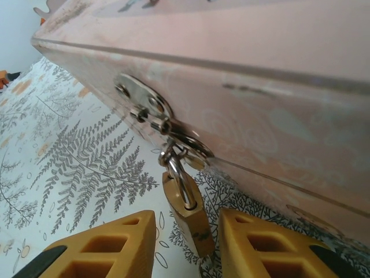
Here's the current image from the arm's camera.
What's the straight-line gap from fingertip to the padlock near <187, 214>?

2.0 cm.

